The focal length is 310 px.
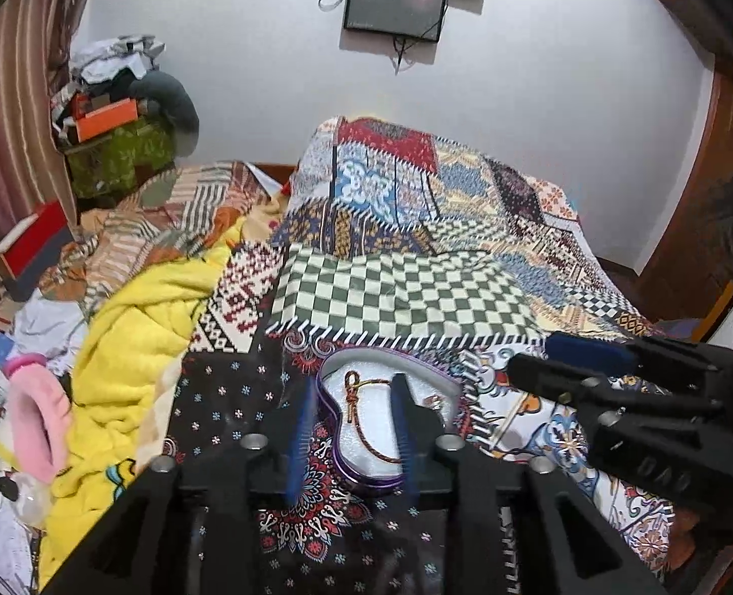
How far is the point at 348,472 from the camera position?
0.15 metres

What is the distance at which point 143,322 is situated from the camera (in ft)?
0.90

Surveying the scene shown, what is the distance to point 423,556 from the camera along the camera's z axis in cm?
13.4

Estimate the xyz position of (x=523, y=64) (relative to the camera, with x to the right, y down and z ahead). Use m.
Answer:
(0.740, -1.087, 0.997)

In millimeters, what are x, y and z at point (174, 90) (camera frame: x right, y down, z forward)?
(-847, -944, 962)

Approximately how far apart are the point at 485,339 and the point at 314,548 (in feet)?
0.71

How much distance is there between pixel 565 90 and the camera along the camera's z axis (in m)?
1.04

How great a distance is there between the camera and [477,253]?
412 millimetres

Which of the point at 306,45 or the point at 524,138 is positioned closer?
the point at 306,45

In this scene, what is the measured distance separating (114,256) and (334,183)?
48.8 cm

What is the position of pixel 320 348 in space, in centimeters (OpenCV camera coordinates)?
(-3.6, 4.0, 24.0)

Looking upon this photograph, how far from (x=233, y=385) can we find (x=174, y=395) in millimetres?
60

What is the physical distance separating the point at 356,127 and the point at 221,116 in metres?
1.02

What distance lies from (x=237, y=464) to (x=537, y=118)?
5.571 feet

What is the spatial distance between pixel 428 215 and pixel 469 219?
3.22 inches

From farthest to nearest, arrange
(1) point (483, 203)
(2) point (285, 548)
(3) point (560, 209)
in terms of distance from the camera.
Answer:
(3) point (560, 209), (1) point (483, 203), (2) point (285, 548)

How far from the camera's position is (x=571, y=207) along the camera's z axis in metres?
0.73

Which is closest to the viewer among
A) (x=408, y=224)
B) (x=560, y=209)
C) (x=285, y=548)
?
(x=285, y=548)

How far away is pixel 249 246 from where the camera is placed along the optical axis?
0.34 m

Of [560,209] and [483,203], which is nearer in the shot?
[483,203]

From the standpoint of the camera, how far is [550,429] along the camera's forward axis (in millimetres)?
221

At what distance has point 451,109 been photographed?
1215 mm

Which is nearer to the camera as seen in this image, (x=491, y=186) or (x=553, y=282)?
(x=553, y=282)
